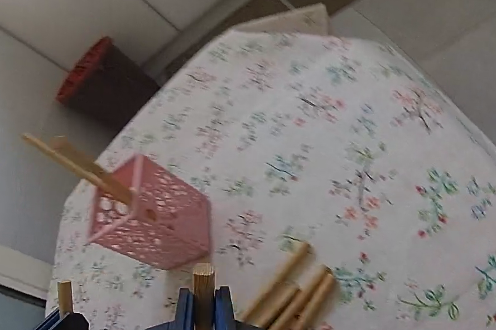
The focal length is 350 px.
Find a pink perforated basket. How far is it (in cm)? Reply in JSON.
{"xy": [162, 231], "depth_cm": 29.8}
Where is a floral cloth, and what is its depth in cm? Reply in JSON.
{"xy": [466, 304], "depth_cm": 16.7}
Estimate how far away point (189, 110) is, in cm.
46.2
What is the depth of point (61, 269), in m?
0.556
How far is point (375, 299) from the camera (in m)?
0.214
